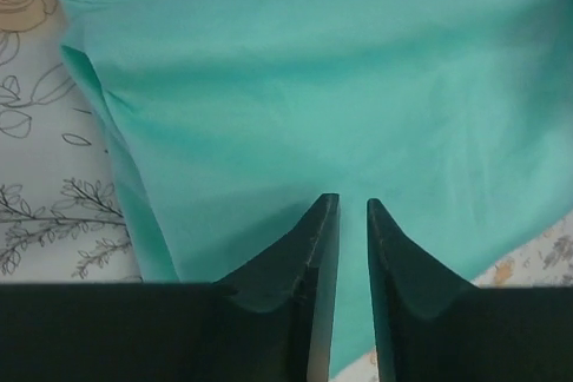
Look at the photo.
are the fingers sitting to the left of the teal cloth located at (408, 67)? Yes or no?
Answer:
yes
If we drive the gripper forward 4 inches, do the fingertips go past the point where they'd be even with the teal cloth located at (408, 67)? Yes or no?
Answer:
yes
